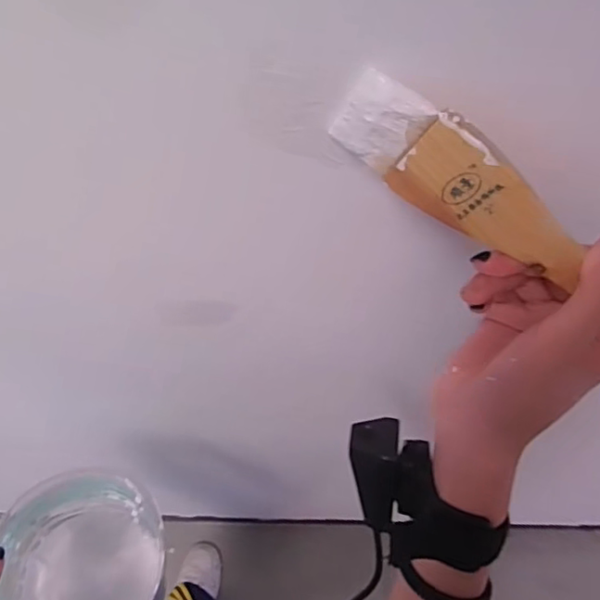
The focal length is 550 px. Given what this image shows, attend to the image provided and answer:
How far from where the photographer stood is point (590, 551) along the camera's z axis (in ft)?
4.57

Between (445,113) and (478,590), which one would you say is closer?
(445,113)

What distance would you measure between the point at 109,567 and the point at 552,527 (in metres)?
1.18

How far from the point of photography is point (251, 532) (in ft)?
4.45

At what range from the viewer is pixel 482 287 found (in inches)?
10.49

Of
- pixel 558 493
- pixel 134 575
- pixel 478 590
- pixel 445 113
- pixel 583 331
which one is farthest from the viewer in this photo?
pixel 558 493

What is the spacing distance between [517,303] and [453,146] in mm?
109

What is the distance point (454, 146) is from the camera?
0.23m

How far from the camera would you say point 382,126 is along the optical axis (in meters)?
0.24

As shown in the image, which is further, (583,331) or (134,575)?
(134,575)

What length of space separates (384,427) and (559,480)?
4.401 ft

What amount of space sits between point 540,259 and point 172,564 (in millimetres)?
1302

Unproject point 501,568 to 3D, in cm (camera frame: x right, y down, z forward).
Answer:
(47.9, 64.3, 140.7)

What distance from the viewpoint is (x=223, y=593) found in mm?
1313

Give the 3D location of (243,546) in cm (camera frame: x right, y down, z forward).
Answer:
(-14.3, 59.4, 135.0)

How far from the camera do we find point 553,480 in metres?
1.48

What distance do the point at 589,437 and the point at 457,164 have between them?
149.0cm

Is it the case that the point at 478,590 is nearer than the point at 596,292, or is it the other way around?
the point at 596,292

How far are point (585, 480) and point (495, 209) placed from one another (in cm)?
146.5

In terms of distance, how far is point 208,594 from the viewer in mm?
1251

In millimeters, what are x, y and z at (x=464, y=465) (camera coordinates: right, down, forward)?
(84, 84, 297)

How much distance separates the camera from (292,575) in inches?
52.34

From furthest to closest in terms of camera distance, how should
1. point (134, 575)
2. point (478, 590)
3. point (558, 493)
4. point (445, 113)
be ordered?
point (558, 493) → point (134, 575) → point (478, 590) → point (445, 113)
